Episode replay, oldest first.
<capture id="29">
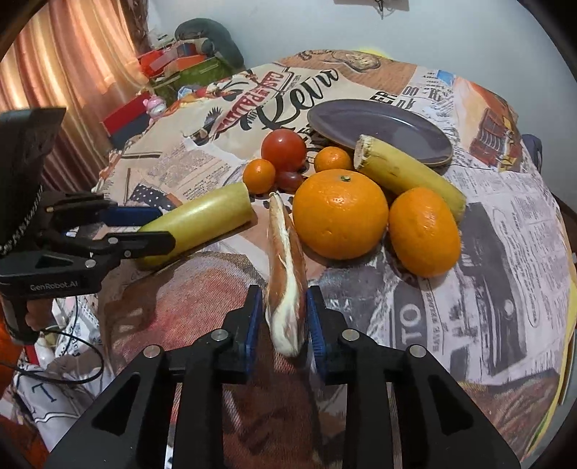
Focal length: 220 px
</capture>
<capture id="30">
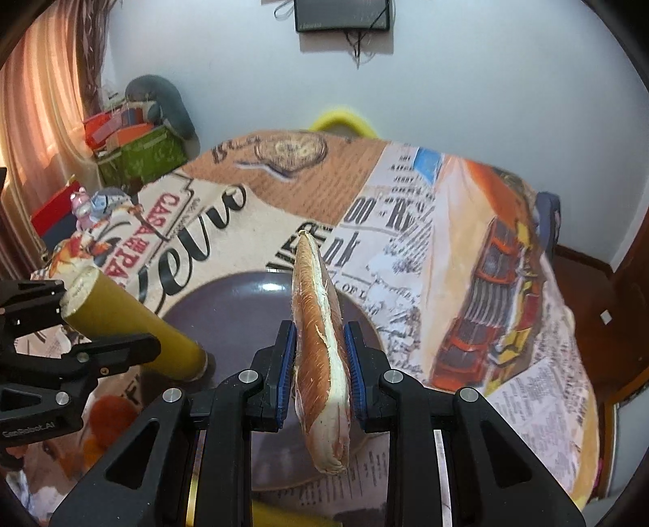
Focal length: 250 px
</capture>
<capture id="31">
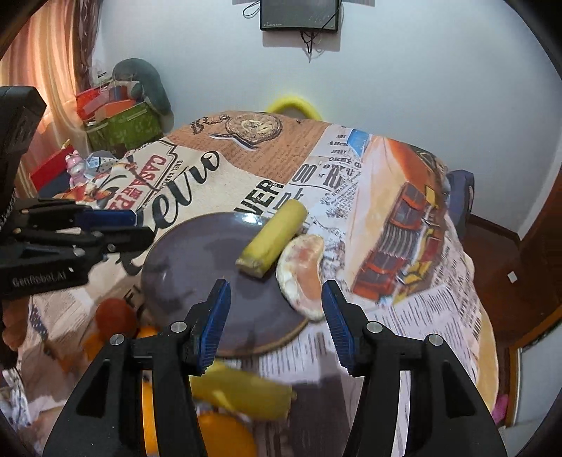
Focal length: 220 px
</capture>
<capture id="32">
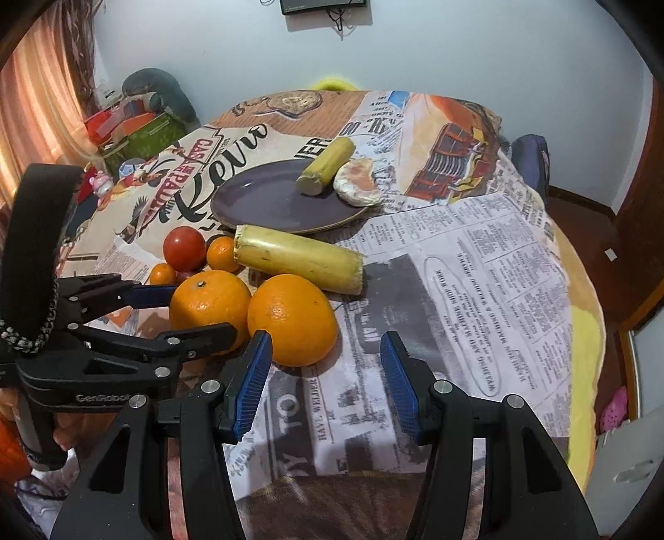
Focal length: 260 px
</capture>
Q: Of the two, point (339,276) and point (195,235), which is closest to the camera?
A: point (339,276)
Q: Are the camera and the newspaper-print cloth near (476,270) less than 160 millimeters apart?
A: no
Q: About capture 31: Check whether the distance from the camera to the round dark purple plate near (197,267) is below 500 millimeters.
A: yes
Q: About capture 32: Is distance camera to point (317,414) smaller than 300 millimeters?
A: yes
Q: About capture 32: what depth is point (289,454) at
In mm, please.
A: 133 millimeters
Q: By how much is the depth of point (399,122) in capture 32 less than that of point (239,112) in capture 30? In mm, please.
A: 710 millimeters
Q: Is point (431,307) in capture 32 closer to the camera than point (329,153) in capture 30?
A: yes
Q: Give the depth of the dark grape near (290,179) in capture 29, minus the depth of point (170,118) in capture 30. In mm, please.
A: -865 millimeters
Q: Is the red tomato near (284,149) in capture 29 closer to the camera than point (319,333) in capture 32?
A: no
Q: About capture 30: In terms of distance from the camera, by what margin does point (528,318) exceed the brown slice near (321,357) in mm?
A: 112 millimeters
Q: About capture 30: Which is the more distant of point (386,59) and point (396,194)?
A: point (386,59)
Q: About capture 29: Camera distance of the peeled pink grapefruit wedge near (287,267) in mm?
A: 99 millimeters
